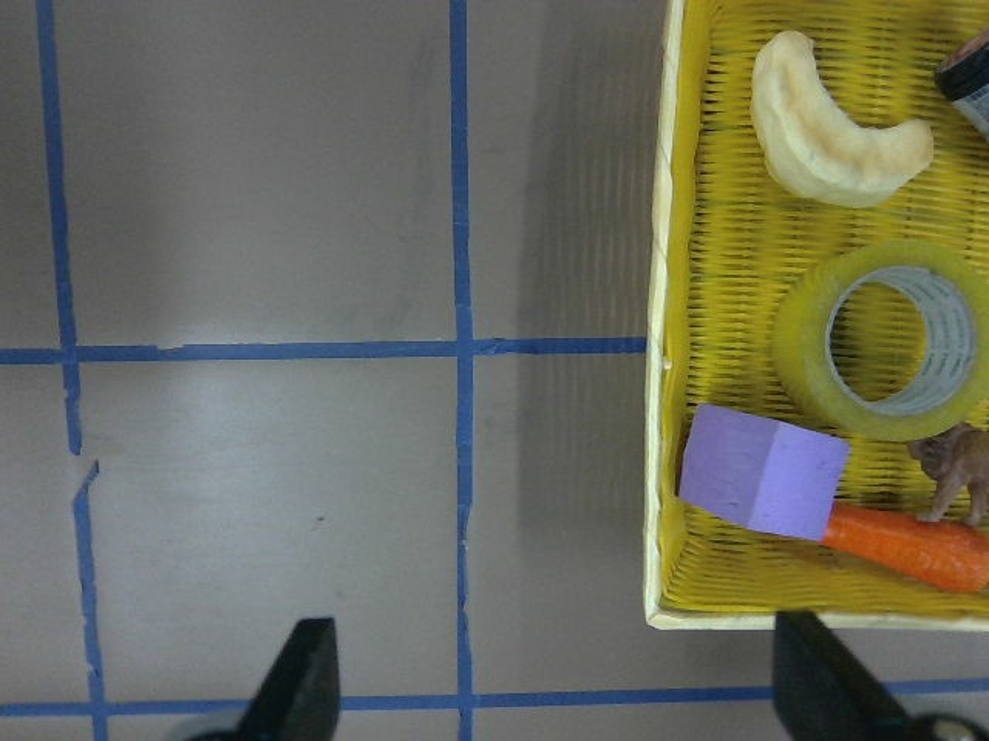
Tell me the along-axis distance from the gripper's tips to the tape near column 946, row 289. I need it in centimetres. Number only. 24.6
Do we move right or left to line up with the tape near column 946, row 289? right
